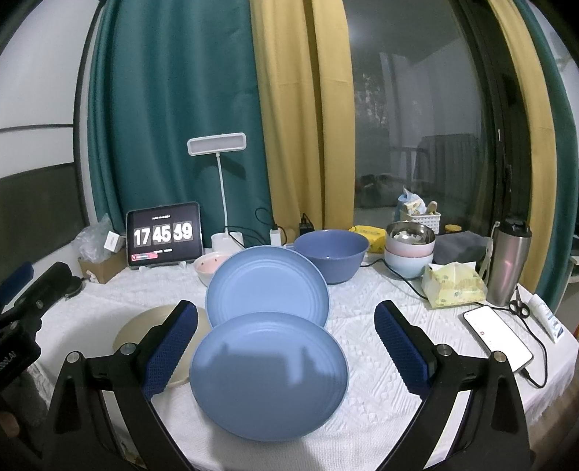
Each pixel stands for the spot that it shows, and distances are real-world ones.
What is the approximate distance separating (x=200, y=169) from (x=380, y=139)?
2.295 feet

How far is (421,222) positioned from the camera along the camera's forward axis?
1.706 ft

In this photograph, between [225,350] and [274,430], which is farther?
[225,350]

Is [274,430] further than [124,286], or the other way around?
[124,286]

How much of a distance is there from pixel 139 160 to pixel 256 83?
1.443ft

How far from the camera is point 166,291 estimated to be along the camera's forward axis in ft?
1.530

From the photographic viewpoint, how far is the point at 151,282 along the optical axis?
500 millimetres

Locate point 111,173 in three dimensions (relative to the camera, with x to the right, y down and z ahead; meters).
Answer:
(-0.614, -0.217, 0.580)

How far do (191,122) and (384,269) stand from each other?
666 millimetres

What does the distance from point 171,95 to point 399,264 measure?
790 millimetres

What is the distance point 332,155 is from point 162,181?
525mm

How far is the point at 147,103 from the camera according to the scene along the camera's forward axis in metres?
0.524

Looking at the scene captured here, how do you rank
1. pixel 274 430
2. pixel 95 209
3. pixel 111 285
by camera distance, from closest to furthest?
pixel 274 430 < pixel 111 285 < pixel 95 209

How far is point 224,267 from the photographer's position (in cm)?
36.2

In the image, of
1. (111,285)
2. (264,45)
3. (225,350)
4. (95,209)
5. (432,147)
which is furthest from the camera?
(432,147)

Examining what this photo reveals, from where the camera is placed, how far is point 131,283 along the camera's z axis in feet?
1.602

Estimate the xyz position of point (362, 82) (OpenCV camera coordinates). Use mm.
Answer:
(292, -608, 713)

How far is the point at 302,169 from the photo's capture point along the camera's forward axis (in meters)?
0.615

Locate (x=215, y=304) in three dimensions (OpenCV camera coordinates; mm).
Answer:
(-116, 107, 328)

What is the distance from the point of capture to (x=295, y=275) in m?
0.378

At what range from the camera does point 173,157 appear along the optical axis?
62.5 centimetres

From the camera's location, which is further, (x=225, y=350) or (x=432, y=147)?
(x=432, y=147)

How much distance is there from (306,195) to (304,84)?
320 millimetres
